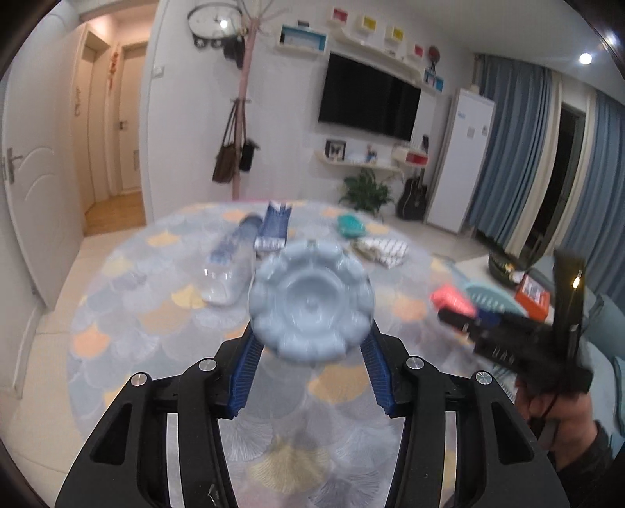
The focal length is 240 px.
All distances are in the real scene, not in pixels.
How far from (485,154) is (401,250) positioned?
9.051 feet

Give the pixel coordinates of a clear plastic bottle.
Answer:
[231, 270]

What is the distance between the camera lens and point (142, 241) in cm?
33.2

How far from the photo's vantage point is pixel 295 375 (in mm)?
208

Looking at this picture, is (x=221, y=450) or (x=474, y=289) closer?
(x=221, y=450)

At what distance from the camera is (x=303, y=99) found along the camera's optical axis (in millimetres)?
1583

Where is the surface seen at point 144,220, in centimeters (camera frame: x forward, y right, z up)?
(187.4, -160.7, 36.8)

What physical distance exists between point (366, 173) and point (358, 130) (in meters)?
0.445

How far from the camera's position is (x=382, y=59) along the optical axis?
1.569 m

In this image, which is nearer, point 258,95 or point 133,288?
point 133,288

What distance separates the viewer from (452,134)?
2058 mm

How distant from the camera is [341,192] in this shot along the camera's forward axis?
2225 millimetres

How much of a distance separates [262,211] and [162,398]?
43.9cm

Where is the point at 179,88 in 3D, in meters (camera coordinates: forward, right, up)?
(1.158, -0.922, 1.191)

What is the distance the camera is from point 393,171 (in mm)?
2360

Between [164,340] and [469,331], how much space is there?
0.966 feet

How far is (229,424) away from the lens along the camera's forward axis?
15.5cm

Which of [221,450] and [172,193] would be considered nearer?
[221,450]
